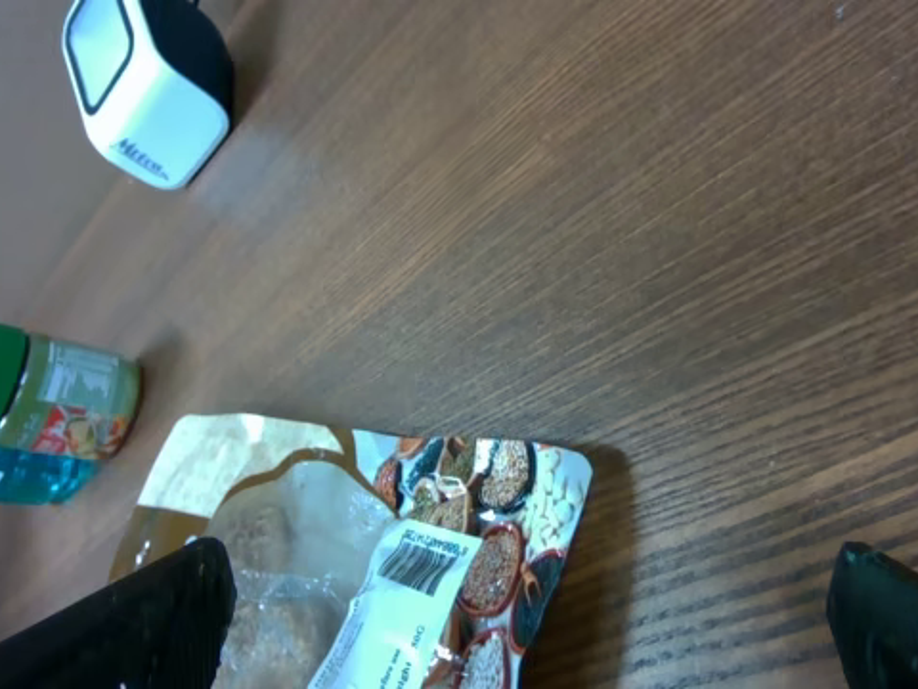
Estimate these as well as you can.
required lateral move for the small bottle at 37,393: left
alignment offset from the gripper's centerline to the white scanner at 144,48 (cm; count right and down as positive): -23.8, -7.9
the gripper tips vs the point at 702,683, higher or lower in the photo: higher
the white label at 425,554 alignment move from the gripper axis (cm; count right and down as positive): -2.8, 4.7
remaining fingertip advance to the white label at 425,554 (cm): 5.3
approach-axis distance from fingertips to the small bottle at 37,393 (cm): 21.5
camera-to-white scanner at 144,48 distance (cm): 37.4
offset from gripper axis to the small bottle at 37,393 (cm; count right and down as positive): -26.7, 9.0
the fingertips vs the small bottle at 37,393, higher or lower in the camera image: lower
